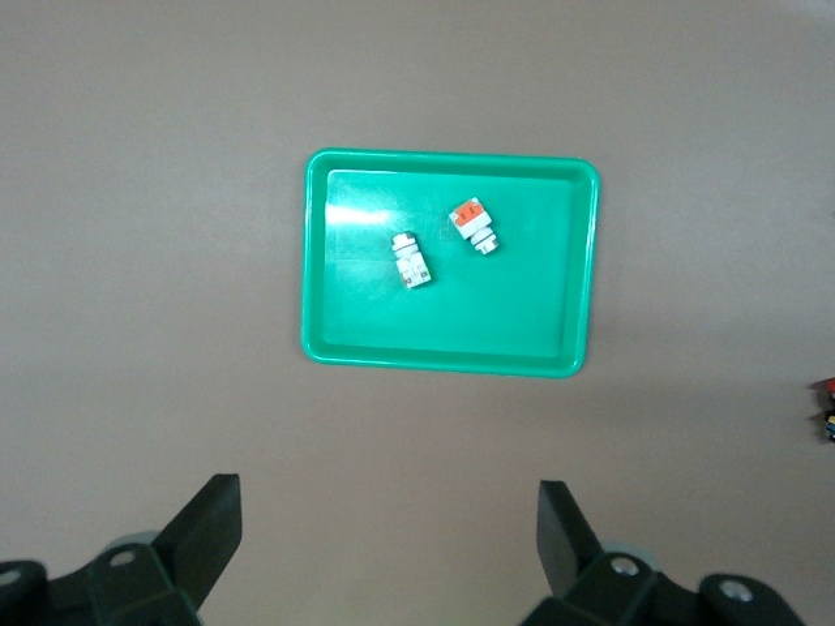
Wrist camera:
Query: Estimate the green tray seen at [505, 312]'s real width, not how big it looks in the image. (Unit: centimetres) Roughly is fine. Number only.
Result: 34
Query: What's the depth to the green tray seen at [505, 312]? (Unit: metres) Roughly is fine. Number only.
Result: 0.62
